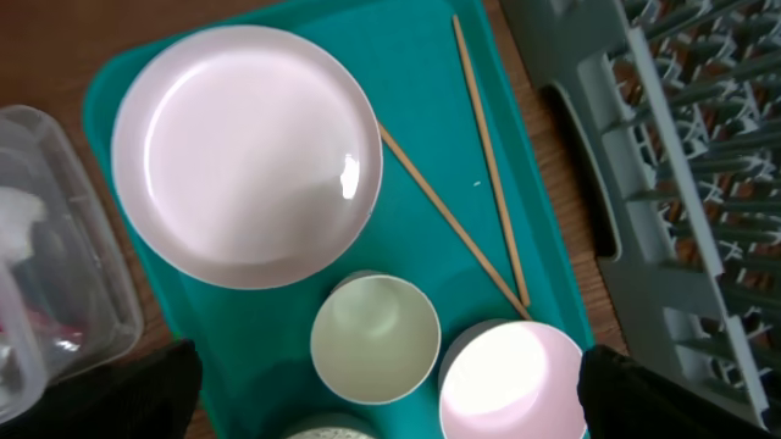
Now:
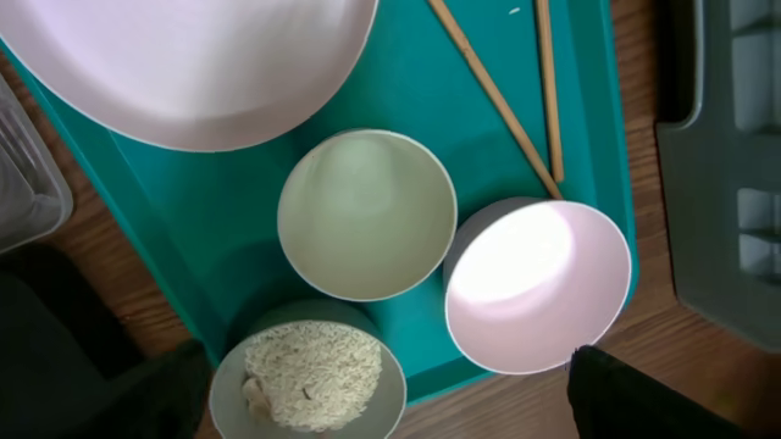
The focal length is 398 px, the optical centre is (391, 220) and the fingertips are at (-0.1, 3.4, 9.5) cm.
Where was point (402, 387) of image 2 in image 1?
out of view
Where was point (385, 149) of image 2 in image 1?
[385, 287]
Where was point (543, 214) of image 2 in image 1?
[516, 331]
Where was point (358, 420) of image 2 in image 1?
out of view
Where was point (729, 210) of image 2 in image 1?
[661, 324]
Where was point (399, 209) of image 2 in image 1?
[399, 332]
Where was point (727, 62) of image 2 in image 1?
[627, 218]
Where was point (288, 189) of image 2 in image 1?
[319, 318]
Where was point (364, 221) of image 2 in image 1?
[371, 343]
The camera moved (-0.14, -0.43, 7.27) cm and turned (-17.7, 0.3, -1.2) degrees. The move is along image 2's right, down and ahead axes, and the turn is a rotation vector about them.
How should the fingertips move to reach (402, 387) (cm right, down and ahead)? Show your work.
Same point in image 1: out of view, so can't triangulate
Depth by eye ≈ 25.5 cm
Right of the camera = (x − centre x) × depth / focal length = (402 − 391) × 25.5 / 398 = 0.7 cm
Down from the camera = (y − centre y) × depth / focal length = (387 − 220) × 25.5 / 398 = 10.7 cm
Offset = (right, down, depth) − fingertips = (0.7, 10.7, 25.5) − (-0.1, 3.4, 9.5) = (0.8, 7.3, 16.0) cm
If I closed now, would that point be between the fingertips? no
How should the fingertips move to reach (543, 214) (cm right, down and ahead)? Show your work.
Same point in image 1: (516, 331)
Lens distortion: small
Corrected for the turn = (516, 331) rotated by (17.7, -0.3, 1.2) degrees = (508, 208)
Parallax in x = 508 − 543 = -35 px
Pixels from centre = 508 − 391 = 117 px
Depth = (focal length × move right − pixels from centre × move ahead) / parallax = (398 × (-0.14) − 117 × 7.27) / (-35) = (-55.72 − 850.59) / (-35) = -906.31 / (-35) = 25.9 cm
Right of the camera = (x − centre x) × depth / focal length = (543 − 391) × 25.9 / 398 = 9.9 cm
Down from the camera = (y − centre y) × depth / focal length = (214 − 220) × 25.9 / 398 = -0.4 cm
Offset = (right, down, depth) − fingertips = (9.9, -0.4, 25.9) − (-0.1, 3.4, 9.5) = (10.0, -3.8, 16.4) cm
If I closed now, would that point be between the fingertips? no
